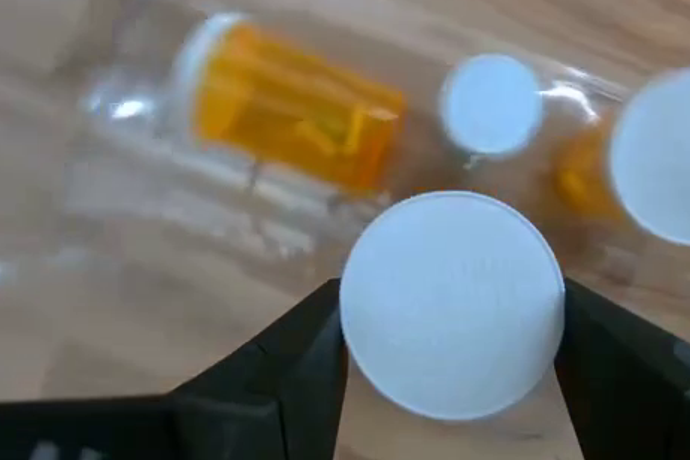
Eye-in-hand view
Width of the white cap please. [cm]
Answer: 4.3 cm.
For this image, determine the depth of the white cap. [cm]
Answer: 9.3 cm.
